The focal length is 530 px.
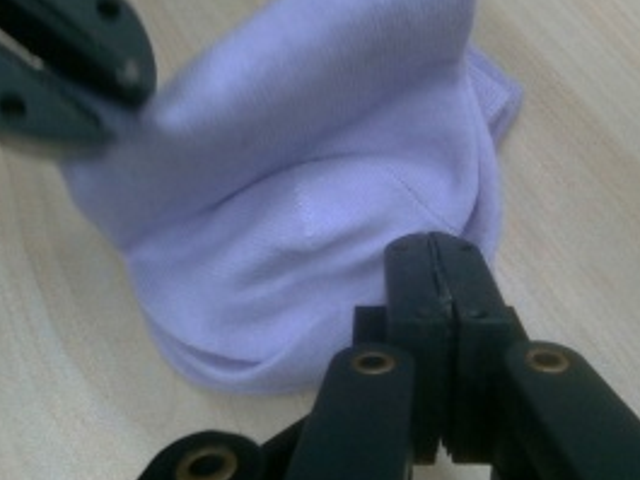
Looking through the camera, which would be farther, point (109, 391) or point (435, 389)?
point (109, 391)

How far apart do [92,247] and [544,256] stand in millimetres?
113

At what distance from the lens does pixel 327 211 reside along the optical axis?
9.6cm

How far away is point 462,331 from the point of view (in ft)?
0.232

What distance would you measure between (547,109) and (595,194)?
0.026 meters

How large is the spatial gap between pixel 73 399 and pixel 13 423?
14 mm

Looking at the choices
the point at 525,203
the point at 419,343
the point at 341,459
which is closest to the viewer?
the point at 341,459

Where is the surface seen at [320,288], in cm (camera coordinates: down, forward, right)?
(0.9, 9.8, 0.0)

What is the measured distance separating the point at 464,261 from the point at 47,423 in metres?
0.103

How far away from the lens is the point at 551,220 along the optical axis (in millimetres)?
122

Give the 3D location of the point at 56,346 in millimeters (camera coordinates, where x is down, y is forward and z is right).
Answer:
(26, 133, -63)

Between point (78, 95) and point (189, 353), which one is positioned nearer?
point (78, 95)

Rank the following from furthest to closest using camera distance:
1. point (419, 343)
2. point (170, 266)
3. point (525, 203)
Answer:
1. point (525, 203)
2. point (170, 266)
3. point (419, 343)

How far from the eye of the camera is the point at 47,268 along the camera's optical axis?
5.51 inches

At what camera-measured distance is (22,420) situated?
12.8cm

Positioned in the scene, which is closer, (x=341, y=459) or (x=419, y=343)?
(x=341, y=459)

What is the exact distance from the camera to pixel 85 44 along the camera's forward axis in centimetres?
7.0

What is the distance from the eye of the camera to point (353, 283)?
9.7 centimetres

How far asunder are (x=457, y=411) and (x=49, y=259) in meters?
0.113

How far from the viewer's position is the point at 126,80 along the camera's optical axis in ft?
0.235

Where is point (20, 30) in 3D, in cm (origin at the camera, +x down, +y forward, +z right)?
(-2.6, 7.0, -3.7)

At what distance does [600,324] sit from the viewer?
113 millimetres

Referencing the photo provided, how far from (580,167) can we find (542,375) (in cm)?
8.2
